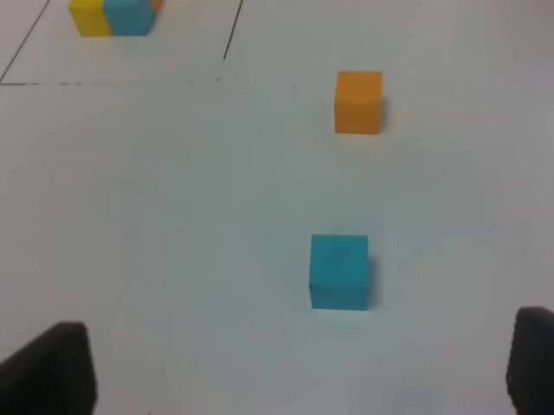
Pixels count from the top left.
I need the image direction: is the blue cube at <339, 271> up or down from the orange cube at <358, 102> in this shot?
Down.

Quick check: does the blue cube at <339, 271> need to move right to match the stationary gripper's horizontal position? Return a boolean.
False

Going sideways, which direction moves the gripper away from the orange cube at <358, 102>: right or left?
Left.

